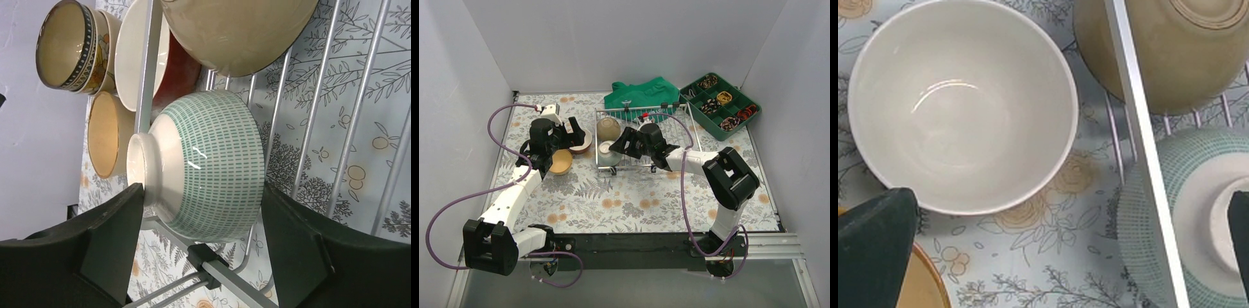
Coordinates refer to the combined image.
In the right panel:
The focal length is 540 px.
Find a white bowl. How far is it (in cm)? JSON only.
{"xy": [961, 103], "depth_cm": 32.4}
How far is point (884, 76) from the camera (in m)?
0.281
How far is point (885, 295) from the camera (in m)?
0.128
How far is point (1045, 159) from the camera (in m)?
0.290
